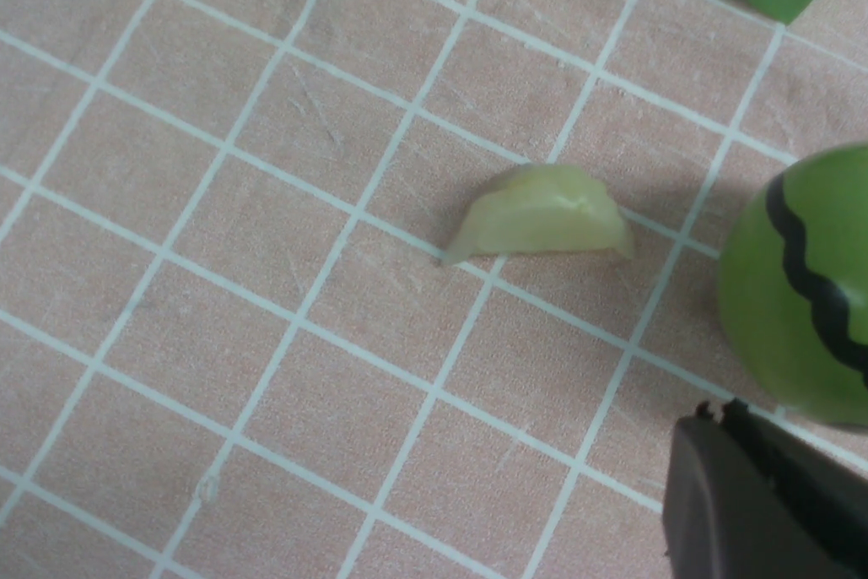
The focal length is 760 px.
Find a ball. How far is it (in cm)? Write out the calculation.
Location: (829, 259)
Endpoints: (829, 149), (829, 425)
Apparent span = 425 - 149 = 276 px
Actual span ~ 6.9 cm
Depth = focal length * actual span / apparent span = 760 * 6.9 / 276 = 19.0 cm
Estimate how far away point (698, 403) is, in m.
0.235
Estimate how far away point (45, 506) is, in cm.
22.7
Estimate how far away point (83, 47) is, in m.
0.258
